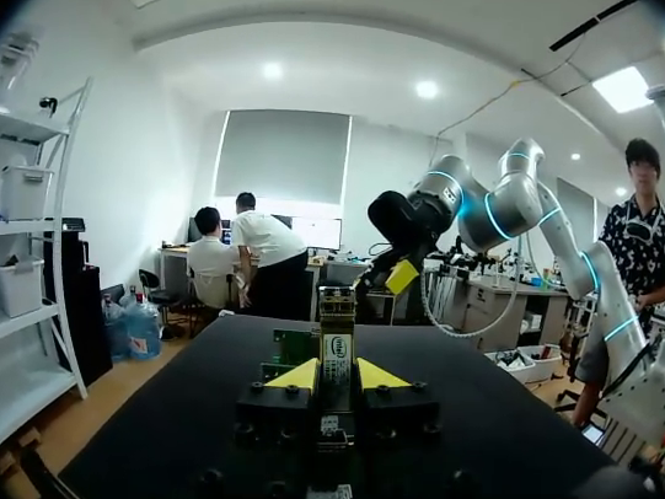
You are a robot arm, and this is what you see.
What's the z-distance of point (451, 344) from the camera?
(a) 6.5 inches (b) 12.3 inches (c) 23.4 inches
c

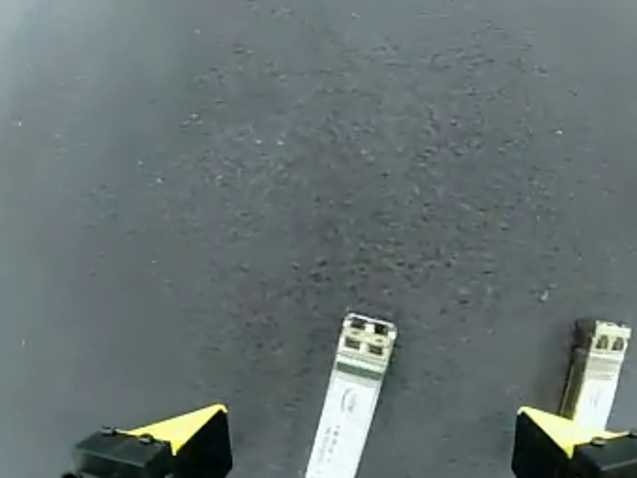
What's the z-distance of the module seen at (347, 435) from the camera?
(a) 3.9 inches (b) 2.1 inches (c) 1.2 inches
a

